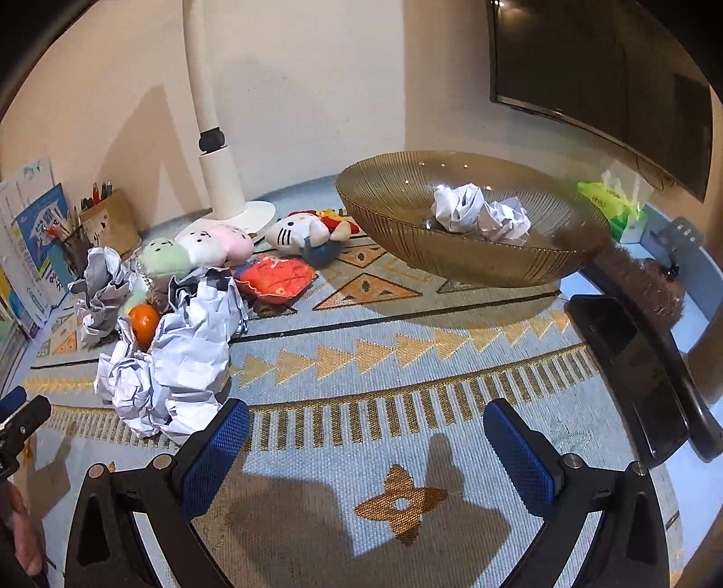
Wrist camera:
the point at <288, 496> range from camera	11.7 cm.
the point at <341, 517> depth estimate	10.9 cm.
front-most of the point at <416, 398>, the point at <510, 338>	The point at <416, 398>.
the point at <394, 380> depth estimate	16.5 cm.
camera depth of the point at <497, 144>	36.3 cm.
measured depth of the point at <298, 462>	13.1 cm.
